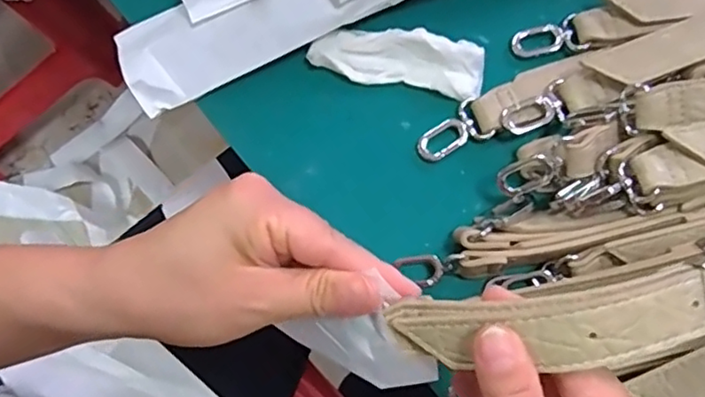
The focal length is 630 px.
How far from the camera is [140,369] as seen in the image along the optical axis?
1.462 feet

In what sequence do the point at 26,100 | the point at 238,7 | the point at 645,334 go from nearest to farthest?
the point at 645,334 < the point at 238,7 < the point at 26,100

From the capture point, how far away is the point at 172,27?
0.361 metres

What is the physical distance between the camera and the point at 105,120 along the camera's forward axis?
3.702ft

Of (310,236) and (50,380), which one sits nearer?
(310,236)

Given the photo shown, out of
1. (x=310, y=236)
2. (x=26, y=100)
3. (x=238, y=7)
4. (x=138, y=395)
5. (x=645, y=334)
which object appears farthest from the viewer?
(x=26, y=100)

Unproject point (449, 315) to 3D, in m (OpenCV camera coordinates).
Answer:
(0.036, 0.044, 0.234)

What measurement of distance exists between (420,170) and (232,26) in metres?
0.132

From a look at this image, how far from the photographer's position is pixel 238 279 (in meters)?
0.245

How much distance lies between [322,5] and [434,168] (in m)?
0.108

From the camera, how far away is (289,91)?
36.0 cm

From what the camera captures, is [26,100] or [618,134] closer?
[618,134]

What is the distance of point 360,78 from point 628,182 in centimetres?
15.3

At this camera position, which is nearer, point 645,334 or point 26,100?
point 645,334

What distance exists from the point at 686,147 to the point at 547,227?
7.6cm

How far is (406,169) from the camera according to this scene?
0.351 meters

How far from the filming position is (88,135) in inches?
44.55

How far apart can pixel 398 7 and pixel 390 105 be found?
0.057m

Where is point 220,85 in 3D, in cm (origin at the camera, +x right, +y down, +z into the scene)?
(-7.4, -6.4, 35.8)

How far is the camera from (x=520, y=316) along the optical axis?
0.220 meters

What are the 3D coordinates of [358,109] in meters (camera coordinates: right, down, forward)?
(0.004, -0.050, 0.357)

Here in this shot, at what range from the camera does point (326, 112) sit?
35.8 cm

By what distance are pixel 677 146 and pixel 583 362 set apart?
144 millimetres
